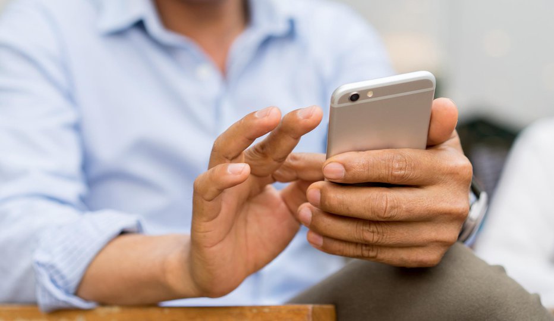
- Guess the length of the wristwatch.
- Roughly 1.6 in
